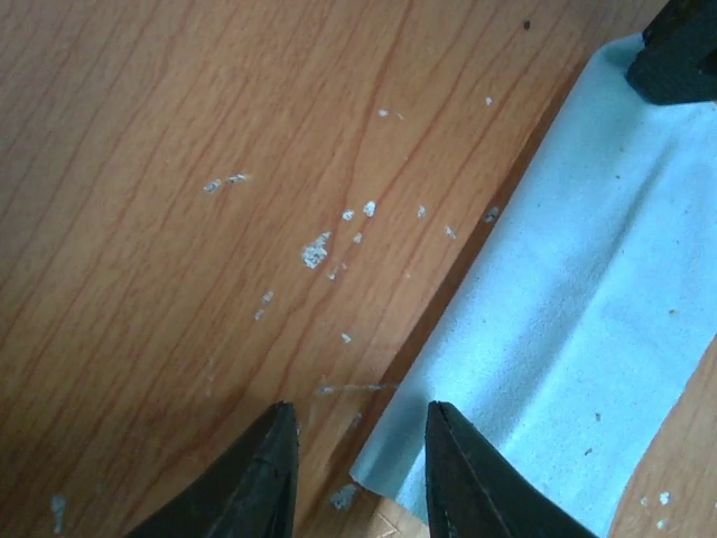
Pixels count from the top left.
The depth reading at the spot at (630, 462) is 0.11 m.
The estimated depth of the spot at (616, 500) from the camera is 0.11 m.
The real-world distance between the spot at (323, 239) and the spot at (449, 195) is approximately 0.03 m.
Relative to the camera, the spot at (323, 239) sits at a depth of 0.10 m.
